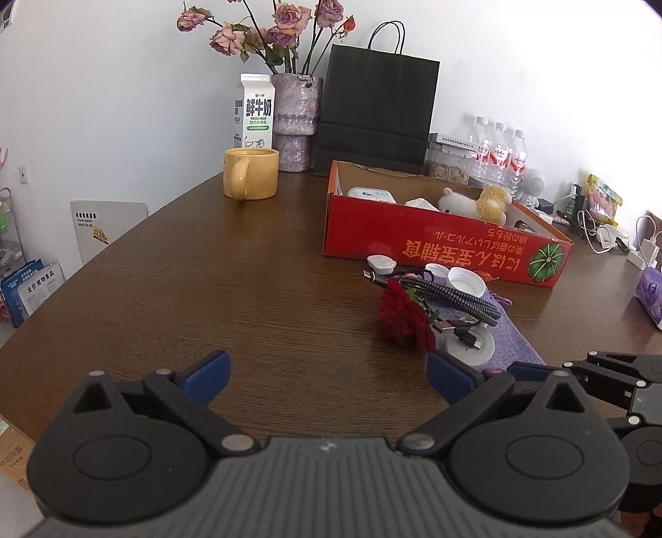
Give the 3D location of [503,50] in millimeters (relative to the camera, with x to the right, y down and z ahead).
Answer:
(481, -623, 578)

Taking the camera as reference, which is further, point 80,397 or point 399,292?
point 399,292

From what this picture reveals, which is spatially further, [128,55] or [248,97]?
[128,55]

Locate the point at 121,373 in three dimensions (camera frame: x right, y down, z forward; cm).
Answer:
(-14.0, 6.6, 16.8)

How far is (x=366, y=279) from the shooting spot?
0.311m

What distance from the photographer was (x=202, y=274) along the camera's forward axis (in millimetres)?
284

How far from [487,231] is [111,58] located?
1149 millimetres

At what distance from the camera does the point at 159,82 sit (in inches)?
26.81

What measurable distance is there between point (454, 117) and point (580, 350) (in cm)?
69.0

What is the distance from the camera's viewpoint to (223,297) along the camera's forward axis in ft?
0.845

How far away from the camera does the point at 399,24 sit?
1.914 ft

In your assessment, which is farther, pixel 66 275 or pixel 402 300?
pixel 66 275

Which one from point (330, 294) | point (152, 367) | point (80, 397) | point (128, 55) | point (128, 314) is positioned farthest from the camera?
point (128, 55)

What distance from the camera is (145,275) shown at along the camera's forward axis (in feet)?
0.888

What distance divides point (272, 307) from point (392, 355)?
105mm

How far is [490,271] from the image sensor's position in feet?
1.109

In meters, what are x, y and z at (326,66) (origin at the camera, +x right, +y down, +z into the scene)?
(-0.007, -0.524, 0.646)

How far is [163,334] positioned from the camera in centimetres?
20.8

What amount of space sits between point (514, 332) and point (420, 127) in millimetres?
547

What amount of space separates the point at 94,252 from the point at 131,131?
1.751 ft

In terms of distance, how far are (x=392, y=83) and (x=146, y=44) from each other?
2.449ft

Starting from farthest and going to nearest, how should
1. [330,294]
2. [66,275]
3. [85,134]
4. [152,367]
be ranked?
[66,275] > [85,134] > [330,294] > [152,367]

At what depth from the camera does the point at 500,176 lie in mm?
720
